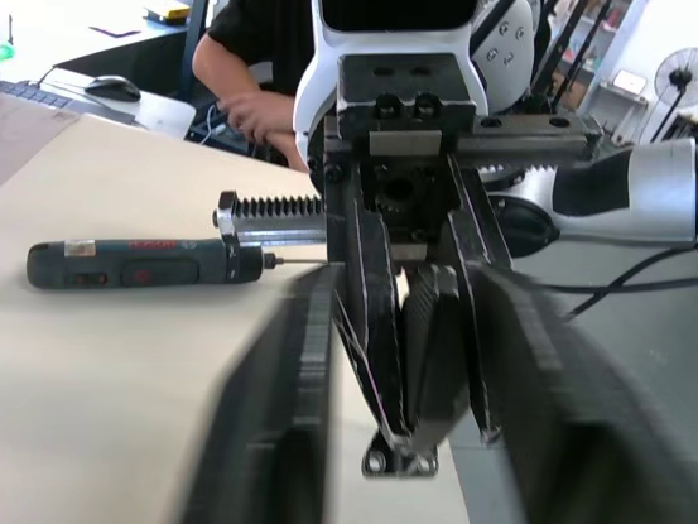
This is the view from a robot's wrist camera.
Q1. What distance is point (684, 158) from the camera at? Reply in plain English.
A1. Point (684, 158) sits about 28.1 centimetres away.

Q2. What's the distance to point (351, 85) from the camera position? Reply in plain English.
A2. About 12.2 centimetres.

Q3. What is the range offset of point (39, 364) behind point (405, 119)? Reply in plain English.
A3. Around 17.3 centimetres, I think.

